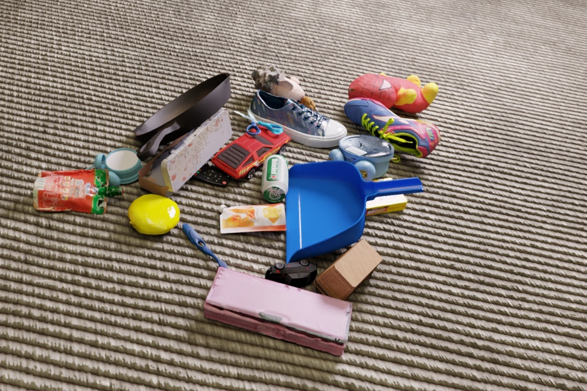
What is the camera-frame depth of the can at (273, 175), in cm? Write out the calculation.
Edge pixels: (274, 154), (274, 202)
Physical size parallel to the image plane ≈ 9.8 cm
Size in the image = 202 - 154 = 48 px
Focal length ≈ 550 px
Distance = focal length · physical size / size in the image = 550 · 9.8 / 48 = 112.3 cm
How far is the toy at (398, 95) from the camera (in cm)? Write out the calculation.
Edge pixels: (352, 81), (435, 98)
Physical size parallel to the image plane ≈ 20.6 cm
Size in the image = √((435 - 352)² + (98 - 81)²) = 85 px
Distance = focal length · physical size / size in the image = 550 · 20.6 / 85 = 133.3 cm
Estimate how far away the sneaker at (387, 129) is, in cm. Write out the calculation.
Edge pixels: (343, 106), (437, 144)
Physical size parallel to the image plane ≈ 22.8 cm
Size in the image = √((437 - 343)² + (144 - 106)²) = 101 px
Distance = focal length · physical size / size in the image = 550 · 22.8 / 101 = 124.2 cm
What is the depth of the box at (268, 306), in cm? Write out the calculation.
Edge pixels: (208, 291), (349, 331)
Physical size parallel to the image plane ≈ 23.5 cm
Size in the image = √((349 - 208)² + (331 - 291)²) = 147 px
Distance = focal length · physical size / size in the image = 550 · 23.5 / 147 = 87.9 cm
